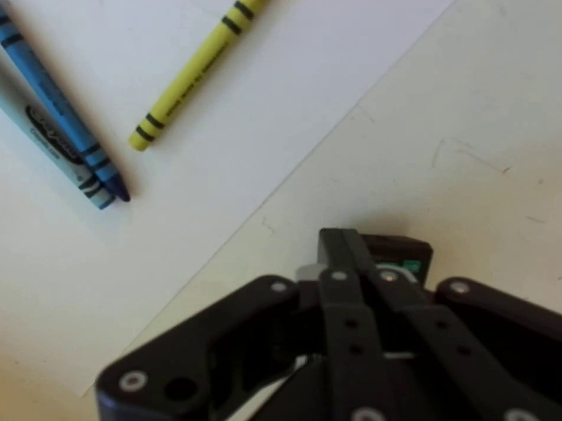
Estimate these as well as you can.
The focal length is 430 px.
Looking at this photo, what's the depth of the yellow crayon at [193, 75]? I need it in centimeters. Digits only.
15.5
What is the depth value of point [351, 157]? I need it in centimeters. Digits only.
17.8
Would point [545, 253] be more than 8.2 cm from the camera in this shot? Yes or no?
Yes
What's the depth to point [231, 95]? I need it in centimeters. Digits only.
16.5
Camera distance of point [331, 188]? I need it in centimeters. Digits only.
18.4
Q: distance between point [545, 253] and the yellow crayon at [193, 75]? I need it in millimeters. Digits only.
173
